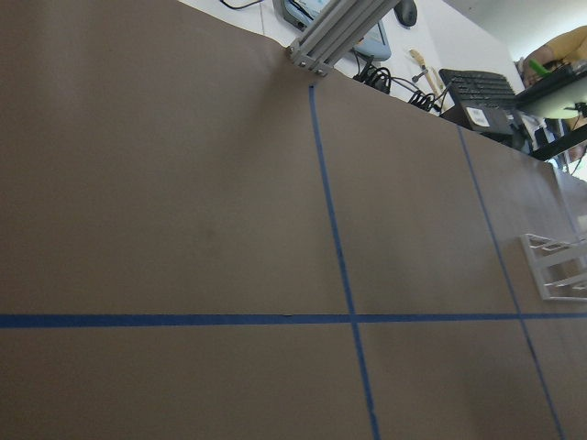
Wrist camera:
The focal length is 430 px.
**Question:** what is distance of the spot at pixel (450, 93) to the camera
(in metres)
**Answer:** 1.156

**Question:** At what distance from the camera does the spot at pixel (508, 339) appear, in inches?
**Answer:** 27.1

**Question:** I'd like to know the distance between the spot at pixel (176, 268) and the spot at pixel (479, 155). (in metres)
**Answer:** 0.722

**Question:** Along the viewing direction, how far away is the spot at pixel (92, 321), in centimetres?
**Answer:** 34.5

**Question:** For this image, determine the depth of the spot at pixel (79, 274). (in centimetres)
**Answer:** 35.2

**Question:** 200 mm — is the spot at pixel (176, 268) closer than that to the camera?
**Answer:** no

